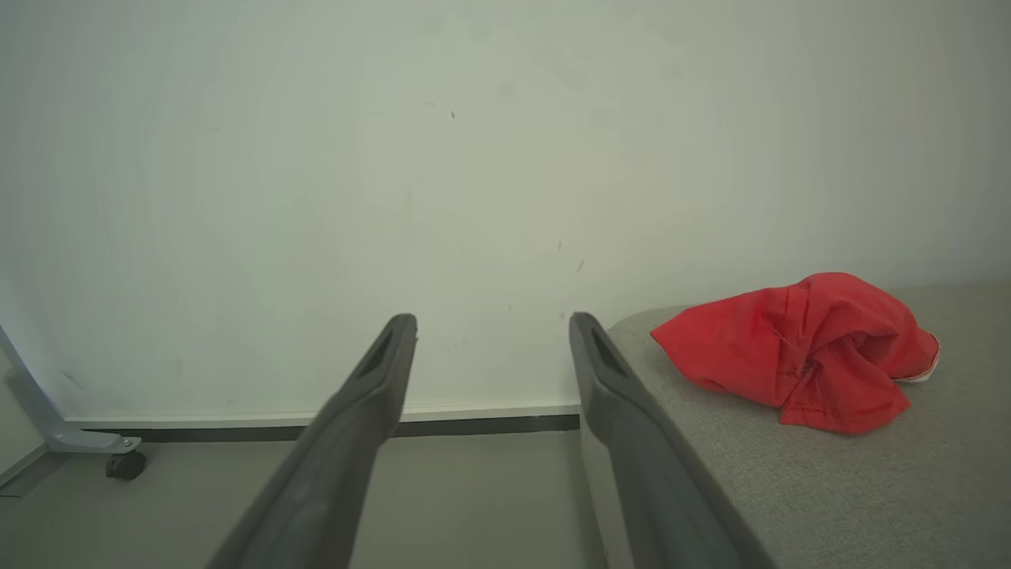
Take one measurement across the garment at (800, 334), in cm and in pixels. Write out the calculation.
Real span ≈ 11.3 cm
Opposite edges: (769, 405), (827, 273)
Span in pixels = √((827 - 769)² + (405 - 273)²) = 144 px
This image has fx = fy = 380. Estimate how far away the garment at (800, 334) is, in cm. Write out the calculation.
Depth = focal length × real span / span in pixels = 380 × 11.3 / 144 = 29.8 cm
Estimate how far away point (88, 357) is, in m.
0.71
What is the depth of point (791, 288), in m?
0.30
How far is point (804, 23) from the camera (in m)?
0.47
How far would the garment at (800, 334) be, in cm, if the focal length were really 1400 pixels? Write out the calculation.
Depth = focal length × real span / span in pixels = 1400 × 11.3 / 144 = 109.9 cm
